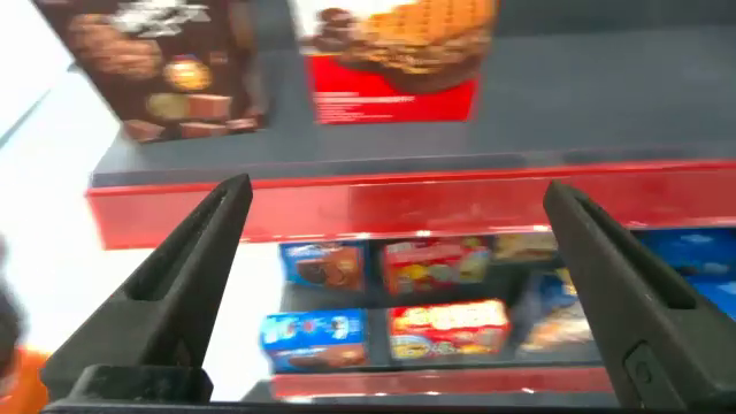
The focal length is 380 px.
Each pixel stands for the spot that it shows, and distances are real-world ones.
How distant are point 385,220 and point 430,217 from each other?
25 mm

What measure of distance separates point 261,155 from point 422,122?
0.096 meters

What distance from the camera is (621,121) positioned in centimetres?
21.7

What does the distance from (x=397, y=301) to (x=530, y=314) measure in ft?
0.603

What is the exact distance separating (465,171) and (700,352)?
0.145 meters

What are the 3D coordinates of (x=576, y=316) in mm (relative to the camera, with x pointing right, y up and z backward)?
(230, -115, -408)

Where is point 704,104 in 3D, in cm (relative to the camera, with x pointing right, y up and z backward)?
(20.4, 6.5, -22.4)

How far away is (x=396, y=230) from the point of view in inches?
8.48

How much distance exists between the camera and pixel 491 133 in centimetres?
21.4

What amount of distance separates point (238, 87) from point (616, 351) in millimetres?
207

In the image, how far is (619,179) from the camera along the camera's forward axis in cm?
20.1

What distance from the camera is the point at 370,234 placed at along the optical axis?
0.216 m

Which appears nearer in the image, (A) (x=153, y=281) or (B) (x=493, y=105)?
(A) (x=153, y=281)

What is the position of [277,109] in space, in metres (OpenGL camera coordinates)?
(-0.058, 0.066, -0.242)

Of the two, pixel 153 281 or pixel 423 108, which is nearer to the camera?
pixel 153 281

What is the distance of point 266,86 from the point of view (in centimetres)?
25.9

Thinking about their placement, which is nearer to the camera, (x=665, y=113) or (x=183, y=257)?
(x=183, y=257)

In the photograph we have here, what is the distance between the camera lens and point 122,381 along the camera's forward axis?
0.200 ft

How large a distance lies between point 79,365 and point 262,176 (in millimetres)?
154

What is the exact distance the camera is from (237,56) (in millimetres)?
196

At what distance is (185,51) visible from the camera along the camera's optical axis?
188 mm
